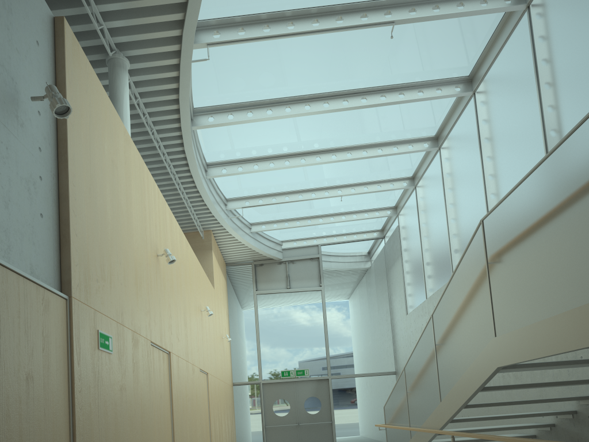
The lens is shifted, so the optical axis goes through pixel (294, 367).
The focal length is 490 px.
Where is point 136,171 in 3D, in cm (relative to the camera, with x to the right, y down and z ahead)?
(-168, -208, 519)

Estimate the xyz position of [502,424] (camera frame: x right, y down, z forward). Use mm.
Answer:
(3169, 870, 7448)

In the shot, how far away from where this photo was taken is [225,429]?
1151cm

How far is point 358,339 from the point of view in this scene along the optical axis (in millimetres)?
14208

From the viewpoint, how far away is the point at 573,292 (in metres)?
2.92

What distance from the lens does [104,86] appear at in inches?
239

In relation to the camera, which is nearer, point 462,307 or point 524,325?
point 524,325

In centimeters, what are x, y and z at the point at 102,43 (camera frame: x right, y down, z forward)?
(-208, -350, 528)

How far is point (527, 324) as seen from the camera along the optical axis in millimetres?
3481

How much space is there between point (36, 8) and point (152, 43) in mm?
2525

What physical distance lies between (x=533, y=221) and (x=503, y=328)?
88 cm

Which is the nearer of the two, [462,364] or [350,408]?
[462,364]

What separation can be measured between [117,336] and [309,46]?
4908 millimetres

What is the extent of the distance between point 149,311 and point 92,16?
3.04m

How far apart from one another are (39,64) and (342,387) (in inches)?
455

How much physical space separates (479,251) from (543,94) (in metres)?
3.11

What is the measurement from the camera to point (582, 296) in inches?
111

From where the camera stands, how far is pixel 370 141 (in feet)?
30.3

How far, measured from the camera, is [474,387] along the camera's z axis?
14.6ft

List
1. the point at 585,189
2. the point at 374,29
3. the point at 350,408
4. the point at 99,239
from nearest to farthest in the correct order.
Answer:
the point at 585,189, the point at 99,239, the point at 374,29, the point at 350,408

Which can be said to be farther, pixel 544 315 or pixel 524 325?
pixel 524 325

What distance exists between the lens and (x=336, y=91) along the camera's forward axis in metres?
7.54

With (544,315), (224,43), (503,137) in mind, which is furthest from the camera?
(503,137)
